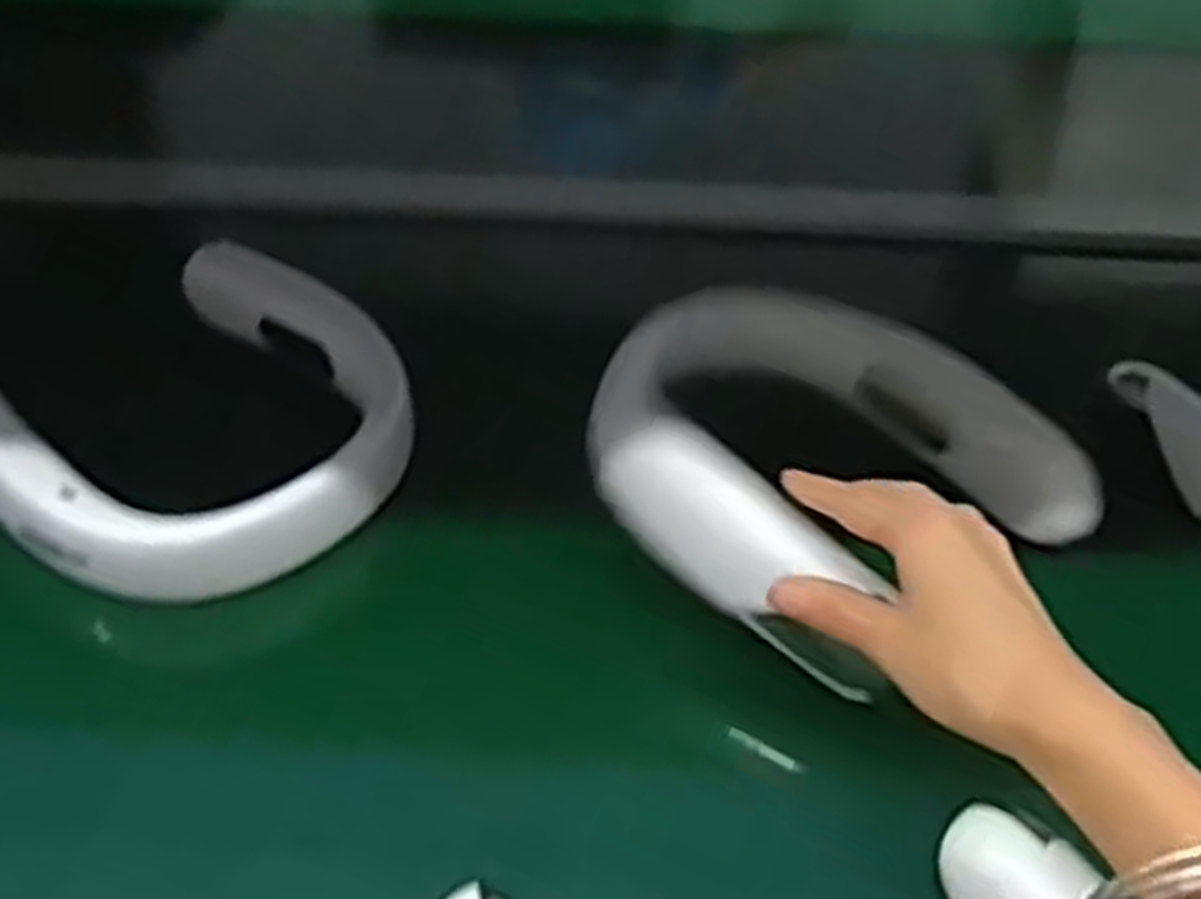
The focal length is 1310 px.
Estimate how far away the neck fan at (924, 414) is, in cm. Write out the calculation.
Opposite edges: (709, 288), (1062, 545)
Actual size ≈ 19.6 cm
Size in the image = √((1062 - 709)² + (545 - 288)²) = 437 px
Distance from the camera = focal length · actual size / size in the image = 1310 · 19.6 / 437 = 58.8 cm
